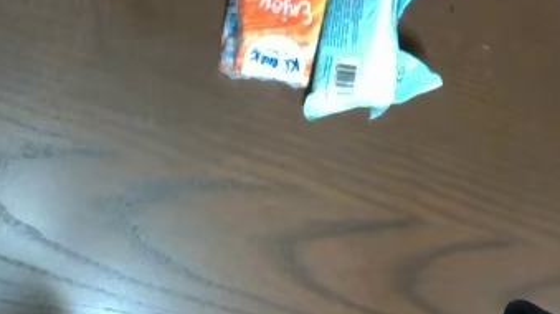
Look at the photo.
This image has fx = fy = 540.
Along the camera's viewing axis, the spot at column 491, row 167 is 400 millimetres out.
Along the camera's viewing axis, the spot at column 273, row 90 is 340 millimetres out.
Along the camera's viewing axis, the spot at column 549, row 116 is 406 millimetres out.
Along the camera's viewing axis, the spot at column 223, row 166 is 340 millimetres out.
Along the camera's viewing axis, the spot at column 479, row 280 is 416 millimetres out.
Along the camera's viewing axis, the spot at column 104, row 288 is 332 millimetres out.
